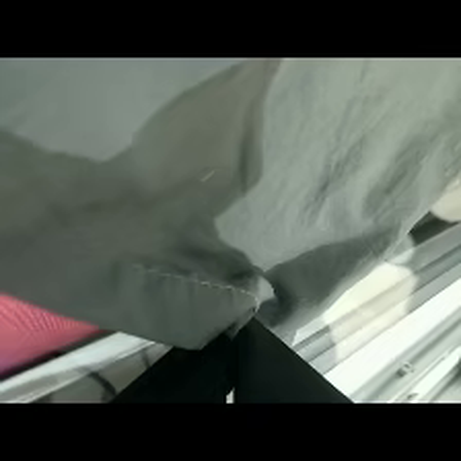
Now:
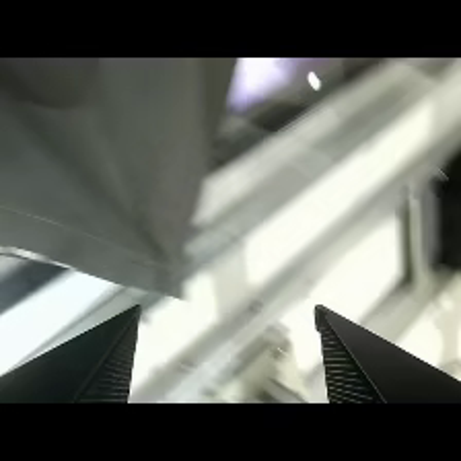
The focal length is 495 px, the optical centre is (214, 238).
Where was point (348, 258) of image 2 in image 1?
out of view
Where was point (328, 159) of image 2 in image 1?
out of view
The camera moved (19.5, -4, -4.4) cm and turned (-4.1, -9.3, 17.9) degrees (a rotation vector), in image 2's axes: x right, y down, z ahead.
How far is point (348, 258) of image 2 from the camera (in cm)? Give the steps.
In image 1: out of view, so can't triangulate
Depth ≈ 46.0 cm
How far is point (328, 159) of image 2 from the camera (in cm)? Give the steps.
In image 1: out of view, so can't triangulate
Depth ≈ 39.2 cm
